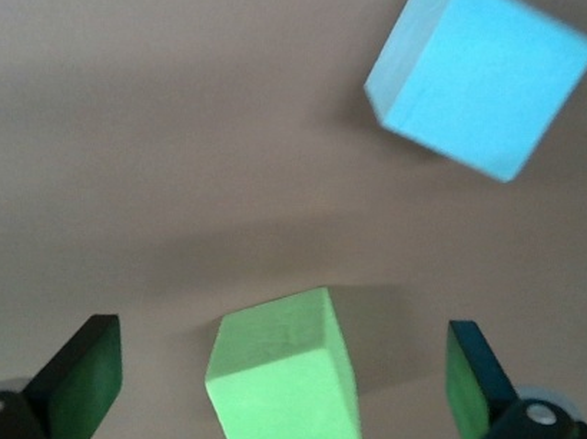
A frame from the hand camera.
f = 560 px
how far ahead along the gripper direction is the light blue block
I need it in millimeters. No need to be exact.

42 millimeters

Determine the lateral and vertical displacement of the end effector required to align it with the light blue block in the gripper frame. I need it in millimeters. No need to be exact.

66 millimeters right, 82 millimeters up

